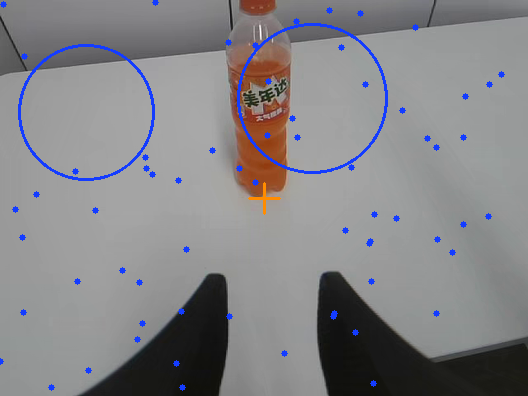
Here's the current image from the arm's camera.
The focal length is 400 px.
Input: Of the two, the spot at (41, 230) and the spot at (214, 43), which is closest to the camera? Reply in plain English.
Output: Comparing the spot at (41, 230) and the spot at (214, 43), the smaller distance from the camera belongs to the spot at (41, 230).
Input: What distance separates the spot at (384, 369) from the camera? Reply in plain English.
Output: The depth of the spot at (384, 369) is 7.3 cm.
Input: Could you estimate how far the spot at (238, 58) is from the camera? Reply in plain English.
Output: The camera depth at the spot at (238, 58) is 35.8 cm.
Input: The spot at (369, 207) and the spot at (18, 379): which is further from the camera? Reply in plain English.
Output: Of the spot at (369, 207) and the spot at (18, 379), the more distant from the viewpoint is the spot at (369, 207).
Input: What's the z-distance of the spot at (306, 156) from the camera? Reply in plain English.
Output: As far as I can tell, the spot at (306, 156) is 51.7 cm from the camera.
